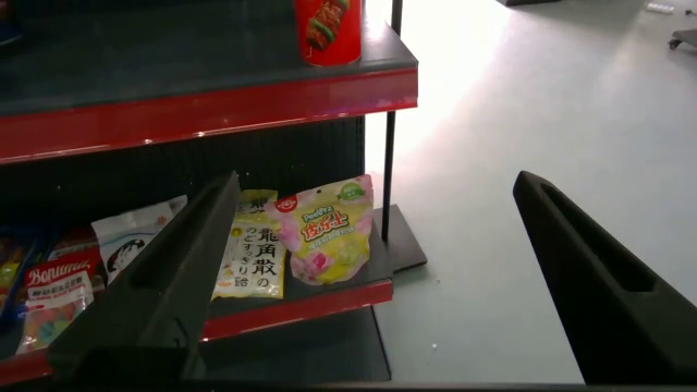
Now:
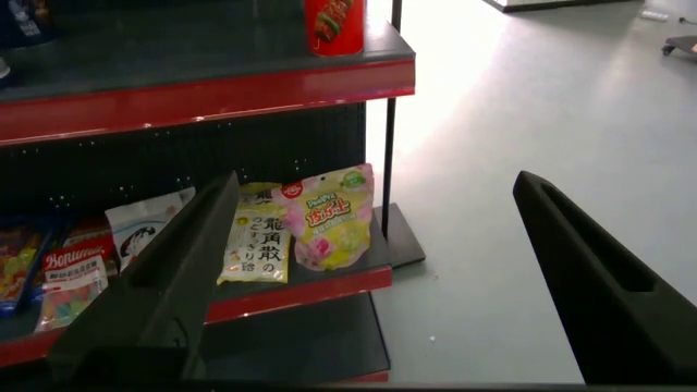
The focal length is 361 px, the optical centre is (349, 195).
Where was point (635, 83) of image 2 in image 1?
[640, 78]
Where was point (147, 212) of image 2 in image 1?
[136, 224]
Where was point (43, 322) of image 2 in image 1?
[25, 343]
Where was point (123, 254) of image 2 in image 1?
[110, 269]
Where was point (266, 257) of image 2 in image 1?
[260, 271]
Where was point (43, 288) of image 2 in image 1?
[26, 305]
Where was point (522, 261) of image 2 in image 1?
[525, 264]
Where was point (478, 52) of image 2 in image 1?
[480, 47]
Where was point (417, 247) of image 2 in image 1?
[418, 250]
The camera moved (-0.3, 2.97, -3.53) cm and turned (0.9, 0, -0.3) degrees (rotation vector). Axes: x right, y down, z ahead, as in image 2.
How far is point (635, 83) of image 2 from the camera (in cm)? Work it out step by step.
Match in image 1: (640, 78)
Lens distortion: small
Corrected for the turn = (640, 78) rotated by (-0.9, 0, 0.3) degrees = (639, 86)
Shift in x = 639 - 635 = 4 px, too small to triangulate
Estimated depth ≈ 231.7 cm
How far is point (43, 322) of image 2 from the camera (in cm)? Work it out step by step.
Match in image 1: (25, 343)
Lens distortion: small
Corrected for the turn = (25, 343) rotated by (-0.9, 0, 0.3) degrees = (22, 348)
Shift in y = 348 - 322 = 26 px
Pixels from centre = 348 - 195 = 153 px
Depth = (focal length * move down - pixels from centre * move ahead) / shift = (361 * 2.97 - 153 * (-3.53)) / 26 = (1072.17 - (-540.09)) / 26 = 1612.26 / 26 = 62.0 cm
